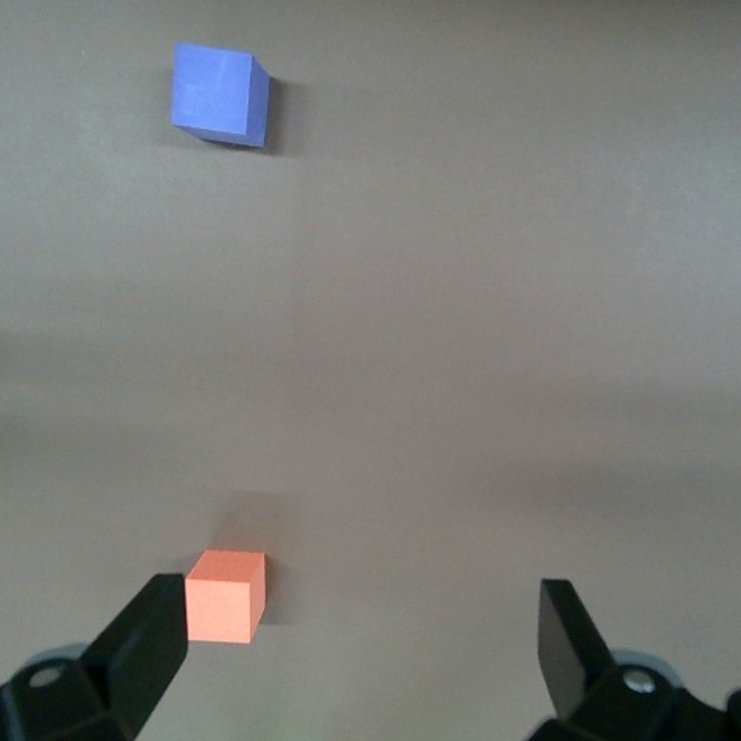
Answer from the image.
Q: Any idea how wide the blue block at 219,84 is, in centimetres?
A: My estimate is 7 centimetres.
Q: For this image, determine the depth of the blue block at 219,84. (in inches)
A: The depth is 19 inches.
